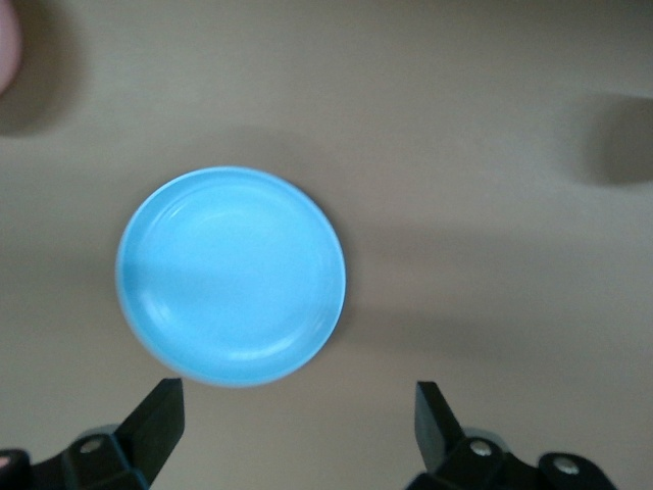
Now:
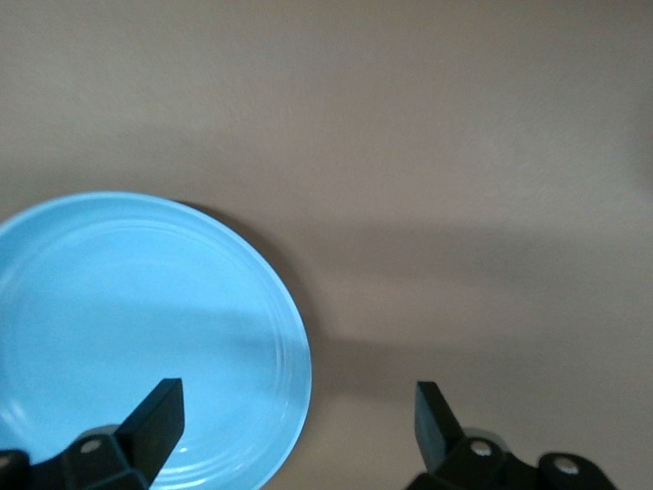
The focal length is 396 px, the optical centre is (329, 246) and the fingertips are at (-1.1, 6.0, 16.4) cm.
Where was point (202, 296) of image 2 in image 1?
[276, 239]
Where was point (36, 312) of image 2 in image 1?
[169, 242]
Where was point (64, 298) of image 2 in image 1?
[188, 233]
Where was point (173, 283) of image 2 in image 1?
[258, 228]
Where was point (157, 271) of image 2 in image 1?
[247, 219]
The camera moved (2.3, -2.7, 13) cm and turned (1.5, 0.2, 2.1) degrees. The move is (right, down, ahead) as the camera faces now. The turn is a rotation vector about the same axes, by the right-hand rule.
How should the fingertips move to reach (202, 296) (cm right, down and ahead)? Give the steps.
Match in image 1: (276, 239)
Lens distortion: small
With the camera's turn undone = (276, 239) rotated by (-1.5, -0.2, -2.1) degrees = (275, 251)
Parallax in x = 275 − 202 = 73 px
Pixels from centre = 275 − 329 = -54 px
Depth = (focal length × move right − pixels from centre × move ahead) ÷ parallax = (396 × 2.3 − (-54) × 13) ÷ 73 = (910.8 − (-702)) ÷ 73 = 1612.8 ÷ 73 = 22.1 cm
Right of the camera = (x − centre x) × depth ÷ focal length = (202 − 329) × 22.1 ÷ 396 = -7.1 cm
Down from the camera = (y − centre y) × depth ÷ focal length = (296 − 246) × 22.1 ÷ 396 = 2.8 cm
From the fingertips = (right, down, depth) − fingertips = (-7.1, 2.8, 22.1) − (-1.1, 6.0, 16.4) = (-6.0, -3.2, 5.7) cm
Is that point where the fingertips would close? no
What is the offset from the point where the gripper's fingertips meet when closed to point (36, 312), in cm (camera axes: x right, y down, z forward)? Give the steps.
Match in image 1: (169, 242)
Lens distortion: small
With the camera's turn undone = (169, 242) rotated by (-1.5, -0.2, -2.1) degrees = (167, 258)
Parallax in x = 167 − 36 = 131 px
Pixels from centre = 167 − 329 = -162 px
Depth = (focal length × move right − pixels from centre × move ahead) ÷ parallax = (396 × 2.3 − (-162) × 13) ÷ 131 = (910.8 − (-2106)) ÷ 131 = 3016.8 ÷ 131 = 23.0 cm
Right of the camera ≈ -17.2 cm
Down from the camera ≈ 3.9 cm
From the fingertips = (right, down, depth) − fingertips = (-17.2, 3.9, 23.0) − (-1.1, 6.0, 16.4) = (-16.1, -2.1, 6.6) cm
Is that point where the fingertips would close? no
